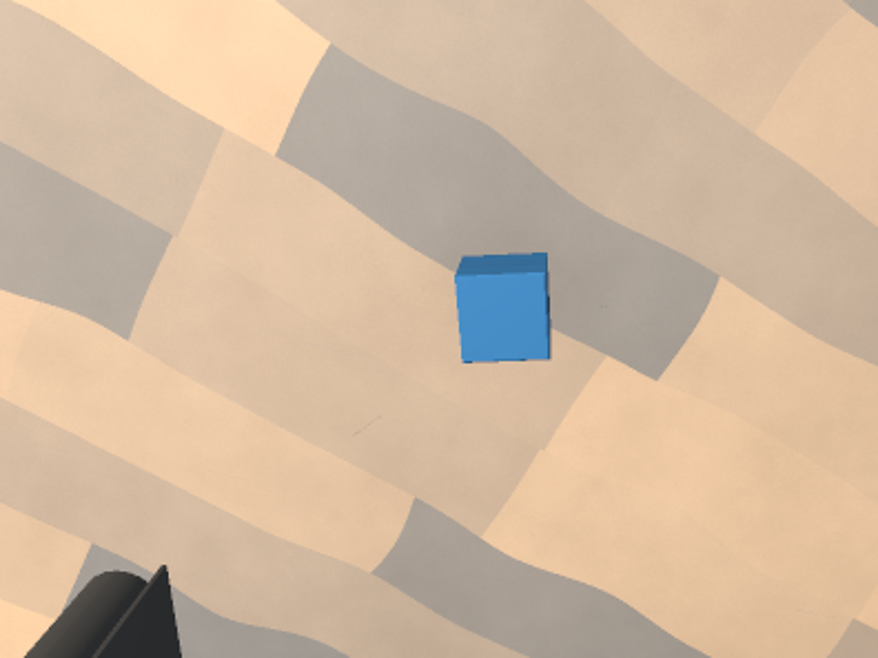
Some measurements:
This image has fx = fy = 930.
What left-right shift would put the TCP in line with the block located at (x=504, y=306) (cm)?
Left by 1.3 centimeters
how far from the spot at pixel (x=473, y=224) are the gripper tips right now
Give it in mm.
Around 212 millimeters
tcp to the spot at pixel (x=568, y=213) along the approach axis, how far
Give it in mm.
Around 208 millimeters
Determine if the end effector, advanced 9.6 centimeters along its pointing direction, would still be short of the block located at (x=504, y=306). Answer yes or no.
Yes
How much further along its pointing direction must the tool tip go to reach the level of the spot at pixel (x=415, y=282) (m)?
Around 0.210 meters
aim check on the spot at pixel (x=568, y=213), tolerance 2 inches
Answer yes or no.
Yes
